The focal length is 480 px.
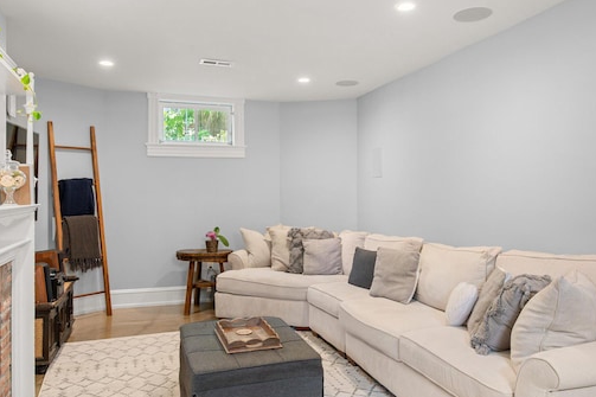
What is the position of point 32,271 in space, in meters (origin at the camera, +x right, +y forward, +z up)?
(-1.73, 3.15, -0.48)

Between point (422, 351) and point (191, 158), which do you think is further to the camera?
point (191, 158)

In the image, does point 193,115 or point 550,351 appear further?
point 193,115

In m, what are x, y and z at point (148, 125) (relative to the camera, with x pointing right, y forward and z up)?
(-1.81, 5.81, 0.89)

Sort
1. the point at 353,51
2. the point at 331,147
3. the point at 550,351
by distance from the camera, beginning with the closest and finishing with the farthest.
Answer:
the point at 550,351, the point at 353,51, the point at 331,147

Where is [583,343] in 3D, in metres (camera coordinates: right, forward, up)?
(1.32, 2.19, -0.67)

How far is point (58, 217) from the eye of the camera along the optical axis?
16.8 ft

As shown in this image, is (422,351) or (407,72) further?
(407,72)

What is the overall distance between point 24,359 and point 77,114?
3222mm

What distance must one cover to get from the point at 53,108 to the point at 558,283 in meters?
5.14

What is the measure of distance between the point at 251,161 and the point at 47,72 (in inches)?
97.5

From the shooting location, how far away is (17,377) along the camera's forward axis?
2990mm

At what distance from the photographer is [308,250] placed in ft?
16.2

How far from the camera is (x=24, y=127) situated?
176 inches

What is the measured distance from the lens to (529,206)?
340 cm

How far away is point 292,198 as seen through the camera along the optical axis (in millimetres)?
6285

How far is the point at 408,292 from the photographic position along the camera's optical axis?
3659mm

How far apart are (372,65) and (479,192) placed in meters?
1.62

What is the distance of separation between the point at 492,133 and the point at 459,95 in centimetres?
55

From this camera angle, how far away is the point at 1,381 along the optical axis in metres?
2.77

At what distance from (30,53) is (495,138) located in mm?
4035

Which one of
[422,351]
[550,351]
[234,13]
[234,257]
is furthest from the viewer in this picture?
[234,257]

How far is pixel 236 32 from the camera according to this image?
367 cm
